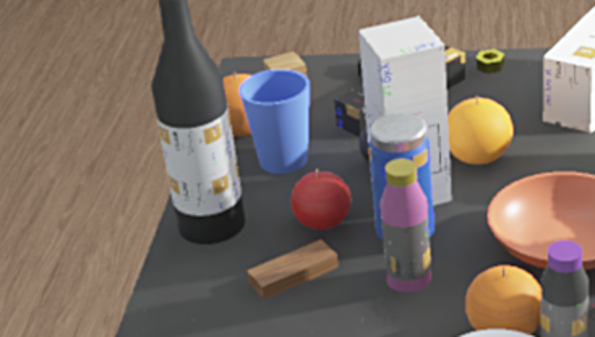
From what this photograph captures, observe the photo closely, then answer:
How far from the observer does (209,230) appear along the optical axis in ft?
4.439

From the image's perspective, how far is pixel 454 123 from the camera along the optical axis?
1409mm

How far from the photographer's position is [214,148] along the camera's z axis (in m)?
1.303

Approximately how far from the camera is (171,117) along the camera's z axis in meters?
1.279

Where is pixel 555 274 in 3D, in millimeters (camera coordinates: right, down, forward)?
(229, 94, 1102)

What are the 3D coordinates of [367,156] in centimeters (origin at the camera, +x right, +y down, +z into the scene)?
(8.1, -1.4, 143.5)

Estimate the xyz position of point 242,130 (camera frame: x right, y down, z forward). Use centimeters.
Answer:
(-6.7, -4.7, 151.6)

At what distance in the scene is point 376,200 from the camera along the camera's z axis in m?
1.301

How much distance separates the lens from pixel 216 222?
1349mm

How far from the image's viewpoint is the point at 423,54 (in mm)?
1276

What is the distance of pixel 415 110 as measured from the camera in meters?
1.309

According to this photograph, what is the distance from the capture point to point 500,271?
1.164 metres

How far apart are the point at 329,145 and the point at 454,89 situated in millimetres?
195
